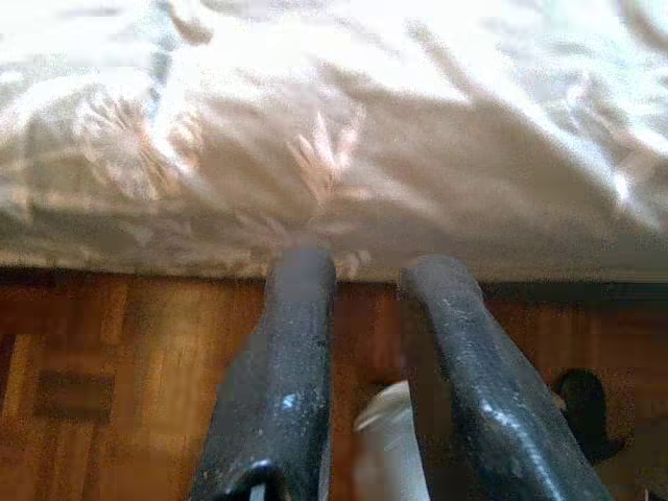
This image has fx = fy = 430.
- camera depth of the point at [300, 299] (centimeters): 7.5
- camera-to-point at [362, 210] distance (centimeters): 27.2
- distance from the point at [124, 461] to the point at [472, 235] (centimeters): 69.9
